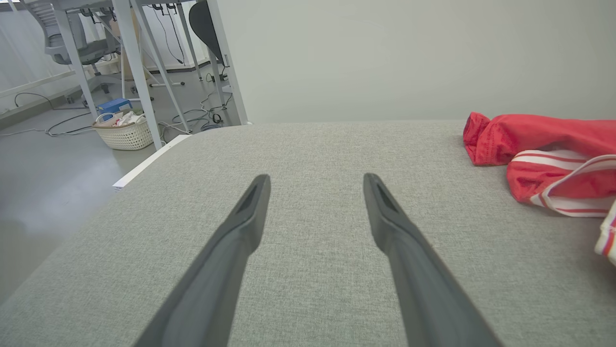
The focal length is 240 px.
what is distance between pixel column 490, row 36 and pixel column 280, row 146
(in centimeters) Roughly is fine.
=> ~54 centimeters
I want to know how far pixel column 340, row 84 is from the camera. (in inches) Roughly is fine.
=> ~26 inches
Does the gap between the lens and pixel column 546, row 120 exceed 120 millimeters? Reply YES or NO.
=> YES
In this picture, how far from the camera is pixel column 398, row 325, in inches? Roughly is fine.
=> ~7 inches
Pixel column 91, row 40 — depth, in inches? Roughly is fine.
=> ~77 inches
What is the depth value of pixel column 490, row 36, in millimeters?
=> ~505 millimeters
